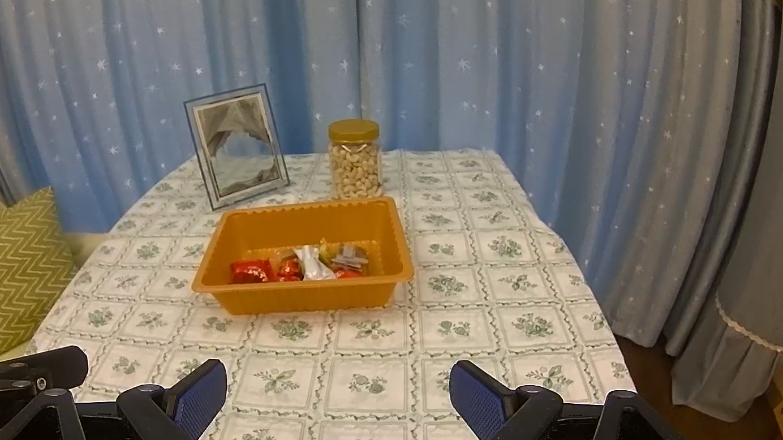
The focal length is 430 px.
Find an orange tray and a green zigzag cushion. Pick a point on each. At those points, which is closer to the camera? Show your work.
Orange tray: at (369, 224), depth ≈ 65.6 cm
Green zigzag cushion: at (14, 260), depth ≈ 93.3 cm
Comparison: 65.6 < 93.3
Closer to the camera: orange tray
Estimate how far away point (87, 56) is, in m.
0.918
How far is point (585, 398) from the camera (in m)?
0.377
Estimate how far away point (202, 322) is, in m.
0.541
